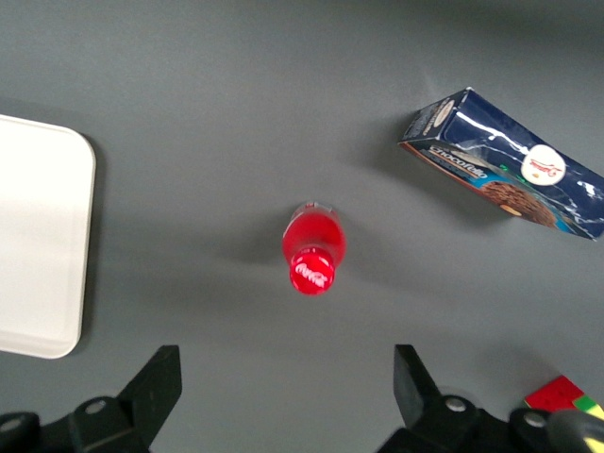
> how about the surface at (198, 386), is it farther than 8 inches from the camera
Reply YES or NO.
YES
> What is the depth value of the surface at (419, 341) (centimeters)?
42.7
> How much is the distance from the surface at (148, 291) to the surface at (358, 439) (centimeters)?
31.4
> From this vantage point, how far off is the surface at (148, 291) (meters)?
0.419
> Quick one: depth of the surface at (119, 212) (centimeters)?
40.3
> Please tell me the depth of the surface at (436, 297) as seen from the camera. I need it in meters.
0.417
